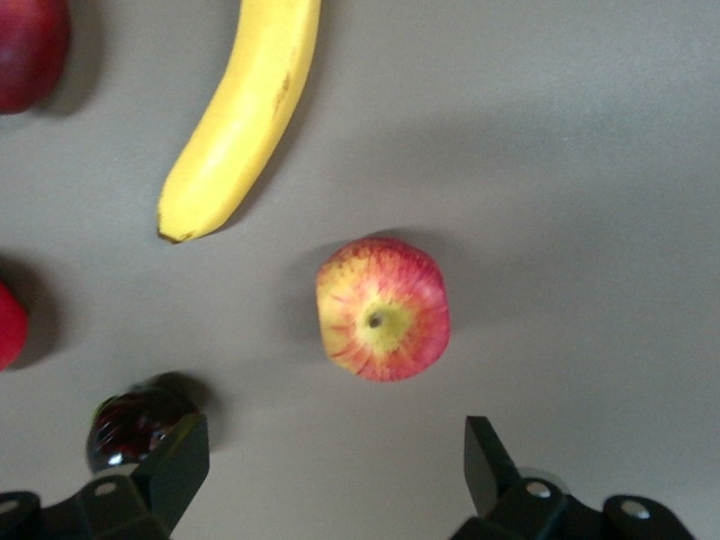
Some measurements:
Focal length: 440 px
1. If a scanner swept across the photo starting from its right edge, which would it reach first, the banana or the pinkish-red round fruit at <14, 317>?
the banana
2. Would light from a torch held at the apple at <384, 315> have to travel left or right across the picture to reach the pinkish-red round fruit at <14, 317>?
left
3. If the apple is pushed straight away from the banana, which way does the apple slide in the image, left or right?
right
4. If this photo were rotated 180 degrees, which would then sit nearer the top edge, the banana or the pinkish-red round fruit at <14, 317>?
the pinkish-red round fruit
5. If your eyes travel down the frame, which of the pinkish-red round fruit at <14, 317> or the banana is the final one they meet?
the pinkish-red round fruit
